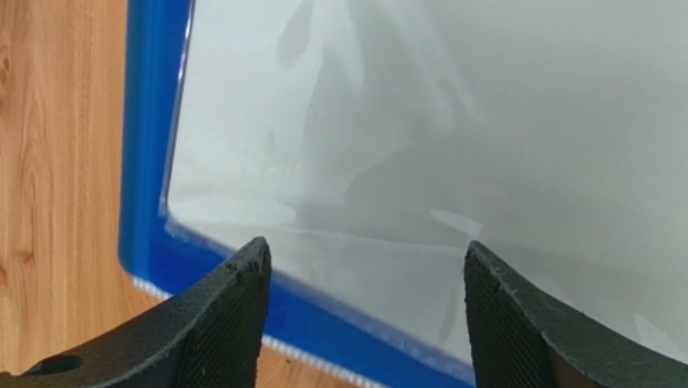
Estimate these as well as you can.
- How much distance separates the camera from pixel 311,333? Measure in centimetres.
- about 18.7 centimetres
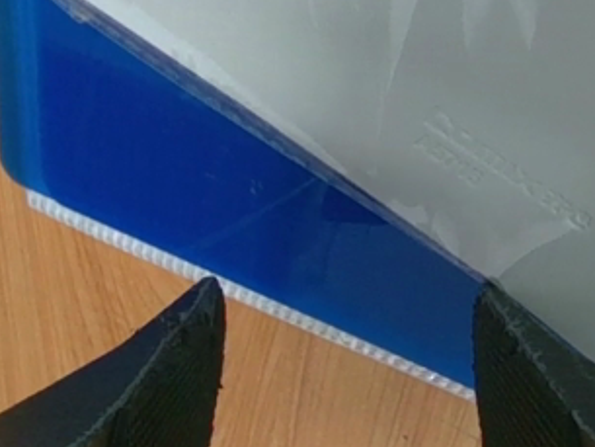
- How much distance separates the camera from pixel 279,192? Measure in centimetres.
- about 16.6 centimetres
